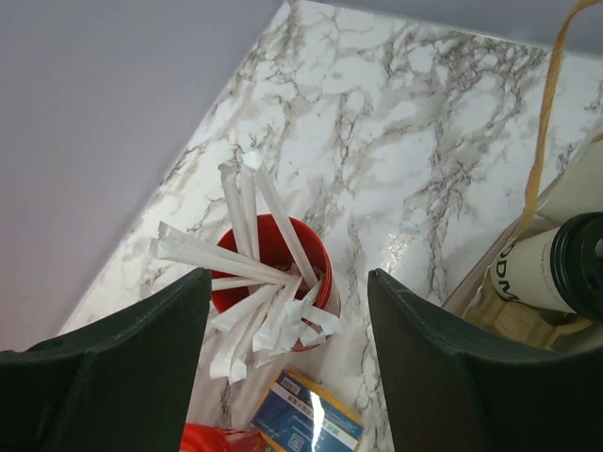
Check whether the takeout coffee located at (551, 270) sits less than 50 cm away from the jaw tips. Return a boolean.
True
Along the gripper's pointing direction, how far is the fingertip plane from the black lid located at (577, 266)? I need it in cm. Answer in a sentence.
The gripper's remaining advance to be level with the black lid located at (577, 266) is 7.7 cm.
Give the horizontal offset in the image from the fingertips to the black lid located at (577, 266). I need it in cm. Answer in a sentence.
Laterally, the black lid located at (577, 266) lies away from the gripper tips by 21.6 cm to the right.
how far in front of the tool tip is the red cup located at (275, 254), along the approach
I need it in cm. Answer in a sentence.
Depth-wise, along the approach, the red cup located at (275, 254) lies in front of the fingers by 14.6 cm.
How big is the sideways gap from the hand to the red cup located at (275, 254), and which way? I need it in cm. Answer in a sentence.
The side-to-side move that centers the gripper on the red cup located at (275, 254) is 2.3 cm to the left.
